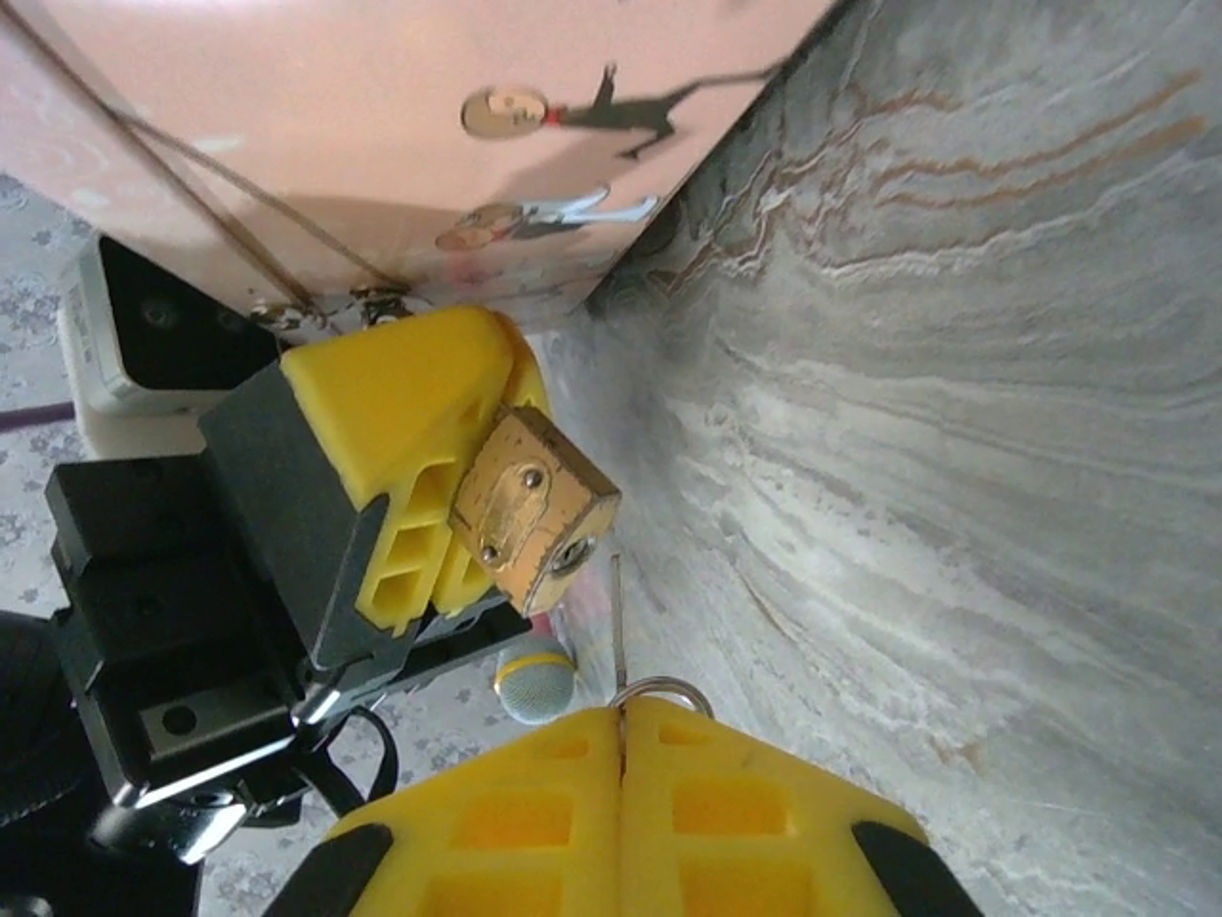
<question>Do you know how wide the padlock near 537,512 is?</question>
<answer>My estimate is 25 mm.</answer>
